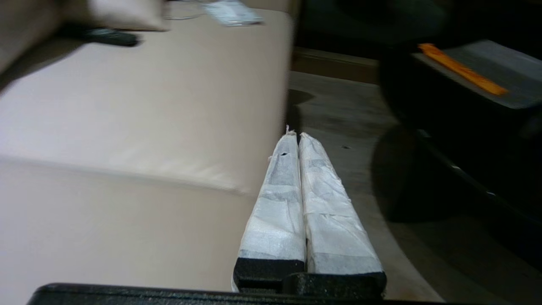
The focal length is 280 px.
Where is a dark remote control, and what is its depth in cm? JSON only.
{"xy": [102, 35], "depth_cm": 64.0}
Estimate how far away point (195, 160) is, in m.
0.43
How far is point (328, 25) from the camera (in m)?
1.66
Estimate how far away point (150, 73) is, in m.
0.58
